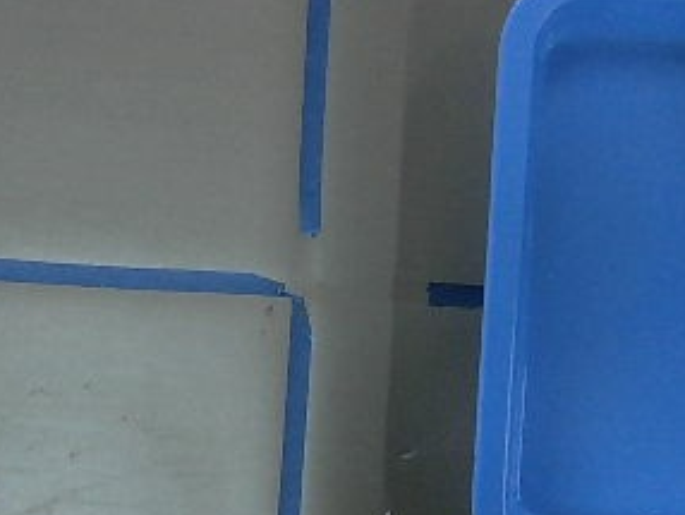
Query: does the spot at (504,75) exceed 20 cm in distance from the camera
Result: Yes
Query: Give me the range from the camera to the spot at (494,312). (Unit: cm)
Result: 47 cm
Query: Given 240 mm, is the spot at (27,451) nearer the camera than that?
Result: No
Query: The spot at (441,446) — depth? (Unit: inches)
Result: 20 in
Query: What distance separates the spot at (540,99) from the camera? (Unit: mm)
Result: 500 mm
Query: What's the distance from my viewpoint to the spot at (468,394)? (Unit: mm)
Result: 506 mm
